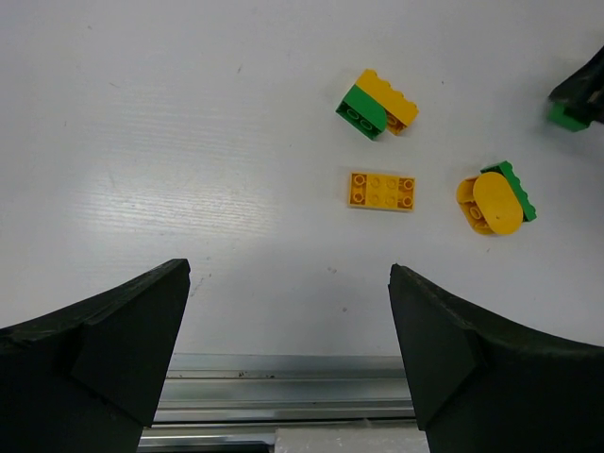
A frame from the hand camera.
Counting only the direction the gripper points, the green lego seen at (504, 169) is ahead of the jaw tips by 18.7 cm.
To center on the green lego seen at (504, 169), the arm must translate right.
